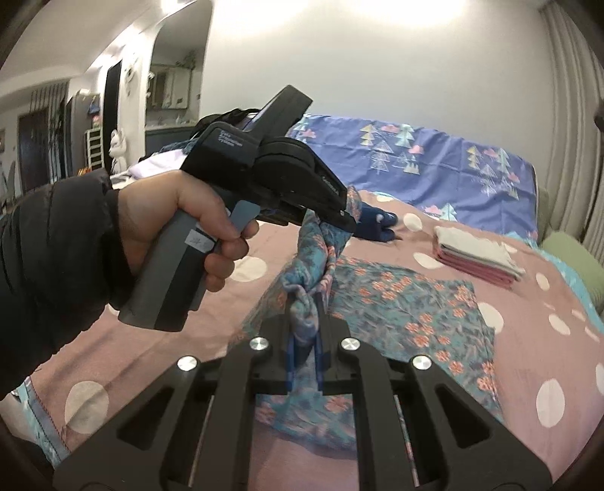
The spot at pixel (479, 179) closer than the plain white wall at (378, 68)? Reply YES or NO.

YES

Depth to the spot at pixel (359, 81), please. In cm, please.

114.5 centimeters

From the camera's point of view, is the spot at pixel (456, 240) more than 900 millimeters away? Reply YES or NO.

NO

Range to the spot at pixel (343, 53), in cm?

110.8 centimeters

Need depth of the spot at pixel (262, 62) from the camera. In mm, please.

1321 millimeters

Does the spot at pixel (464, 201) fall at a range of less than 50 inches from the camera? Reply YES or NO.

YES

